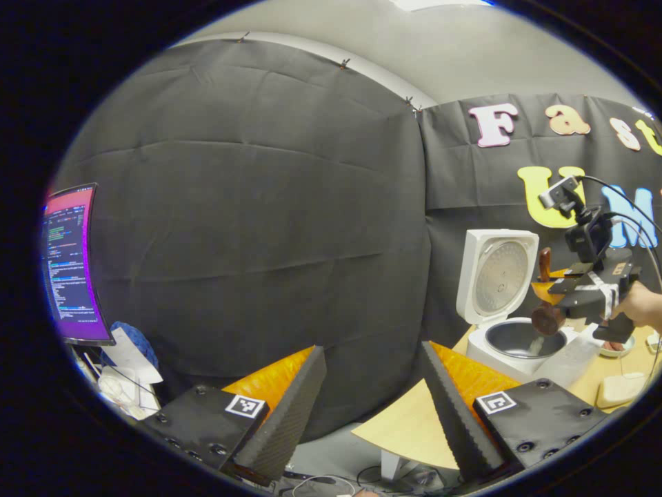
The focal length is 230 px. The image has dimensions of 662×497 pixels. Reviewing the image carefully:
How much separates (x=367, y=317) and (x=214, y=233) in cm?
72.2

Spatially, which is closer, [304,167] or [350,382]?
[304,167]

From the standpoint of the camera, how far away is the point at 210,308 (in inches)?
21.08

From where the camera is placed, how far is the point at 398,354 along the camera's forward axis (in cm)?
104.4

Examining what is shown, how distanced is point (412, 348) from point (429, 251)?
67.1 centimetres

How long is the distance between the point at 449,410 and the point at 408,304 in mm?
1095

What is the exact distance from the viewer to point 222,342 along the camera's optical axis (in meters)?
0.549

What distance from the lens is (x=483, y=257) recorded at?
41.7cm

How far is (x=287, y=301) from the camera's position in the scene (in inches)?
27.28

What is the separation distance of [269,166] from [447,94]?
327.7 centimetres

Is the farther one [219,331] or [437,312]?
[437,312]

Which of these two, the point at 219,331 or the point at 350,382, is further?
the point at 350,382

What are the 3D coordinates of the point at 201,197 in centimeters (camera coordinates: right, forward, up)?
(-35.3, 50.3, 15.0)

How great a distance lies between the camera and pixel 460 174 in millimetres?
1004

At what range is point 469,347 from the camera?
1.409 ft

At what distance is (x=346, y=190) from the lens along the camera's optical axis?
84.2 centimetres

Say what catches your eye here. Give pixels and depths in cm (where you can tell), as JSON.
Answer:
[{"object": "open rice cooker", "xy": [512, 332], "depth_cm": 42.8}, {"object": "grey ceiling", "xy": [459, 51]}]

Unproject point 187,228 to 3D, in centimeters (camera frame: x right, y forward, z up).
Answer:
(-38.0, 48.9, 6.0)
